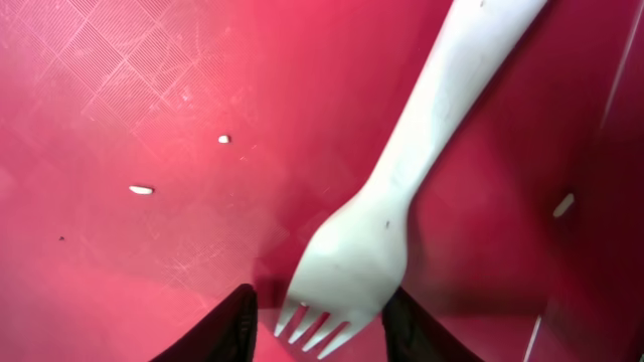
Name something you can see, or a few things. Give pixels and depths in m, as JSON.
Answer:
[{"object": "fork", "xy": [403, 202], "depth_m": 0.080}]

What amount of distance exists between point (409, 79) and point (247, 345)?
0.077 metres

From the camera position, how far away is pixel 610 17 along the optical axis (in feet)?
0.234

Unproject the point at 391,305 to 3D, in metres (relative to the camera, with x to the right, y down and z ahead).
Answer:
(0.019, 0.033, 0.085)

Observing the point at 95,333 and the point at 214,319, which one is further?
the point at 95,333

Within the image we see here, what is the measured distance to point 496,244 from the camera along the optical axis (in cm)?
8.8

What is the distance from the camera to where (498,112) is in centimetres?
7.8

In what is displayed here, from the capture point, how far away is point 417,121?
0.074m

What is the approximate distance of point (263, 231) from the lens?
0.090m

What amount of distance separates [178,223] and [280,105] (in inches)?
1.73

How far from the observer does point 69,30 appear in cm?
7.8

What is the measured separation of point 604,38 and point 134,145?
0.378 ft

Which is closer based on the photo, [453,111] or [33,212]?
[453,111]

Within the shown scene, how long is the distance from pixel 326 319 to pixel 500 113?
0.229ft

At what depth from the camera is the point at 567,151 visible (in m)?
0.080

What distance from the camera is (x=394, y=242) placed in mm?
82

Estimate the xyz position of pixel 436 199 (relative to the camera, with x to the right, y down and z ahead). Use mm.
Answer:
(30, 5, 84)
